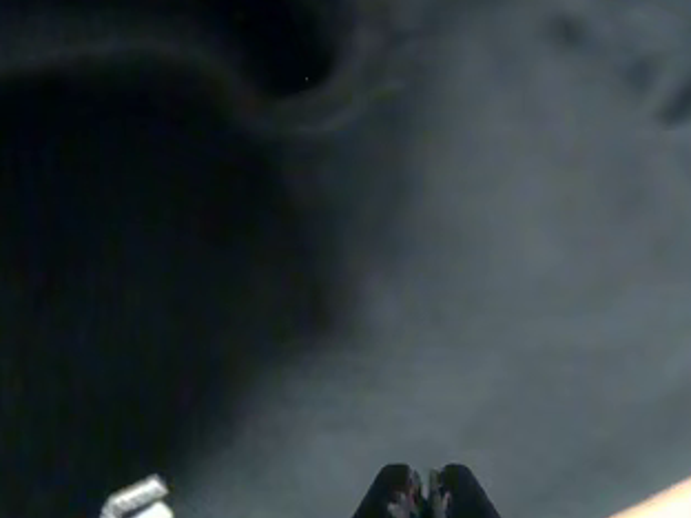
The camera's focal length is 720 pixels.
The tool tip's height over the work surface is 4.7 centimeters.
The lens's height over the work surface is 12.7 centimeters.
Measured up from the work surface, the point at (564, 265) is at 0.0 centimeters.
